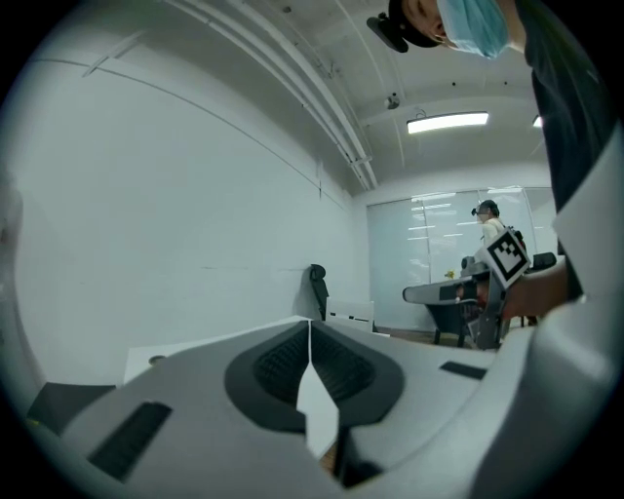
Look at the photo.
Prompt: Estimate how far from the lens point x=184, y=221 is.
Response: Its depth is about 0.65 metres.

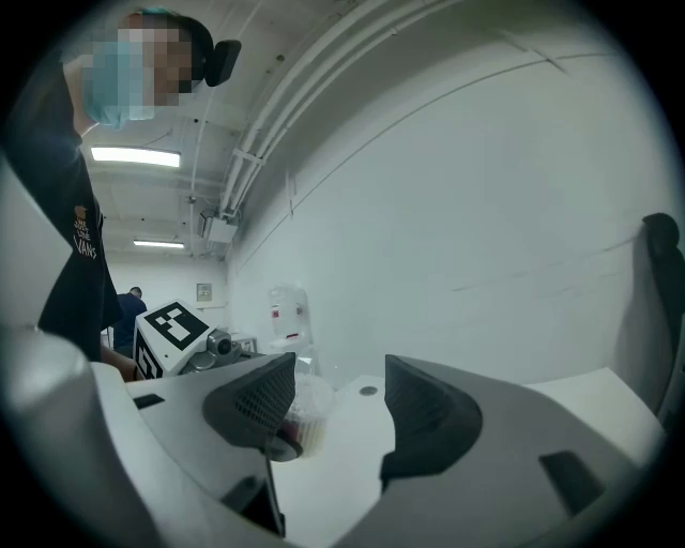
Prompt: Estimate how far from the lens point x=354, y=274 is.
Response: Its depth is about 1.02 metres.

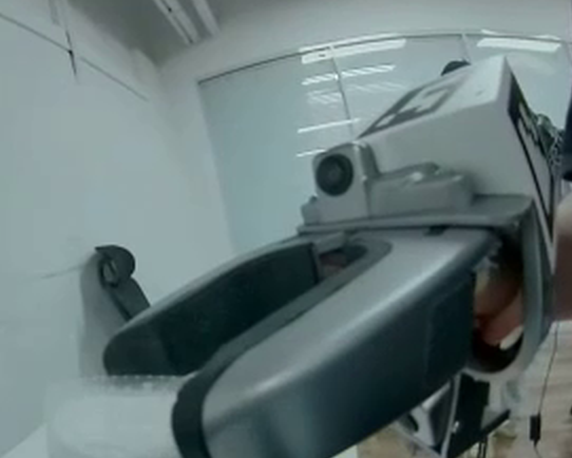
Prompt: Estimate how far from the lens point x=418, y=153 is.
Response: Its depth is about 0.14 metres.

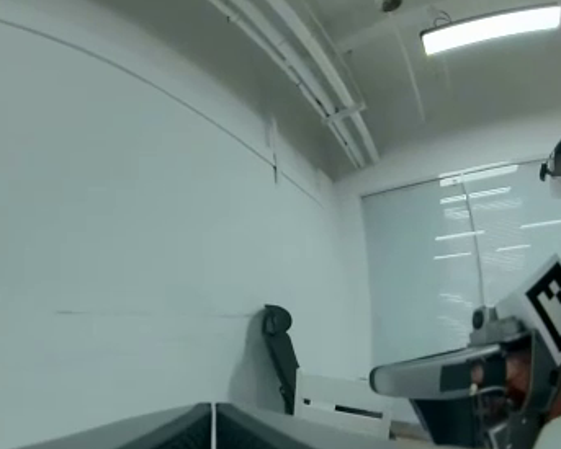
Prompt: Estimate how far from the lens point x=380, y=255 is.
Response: Its depth is about 2.61 metres.

